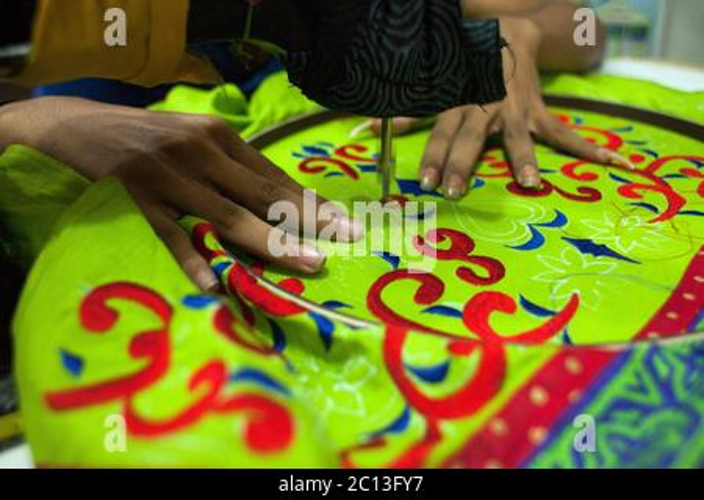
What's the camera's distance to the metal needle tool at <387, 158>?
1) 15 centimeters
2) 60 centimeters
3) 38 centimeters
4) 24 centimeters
2) 60 centimeters
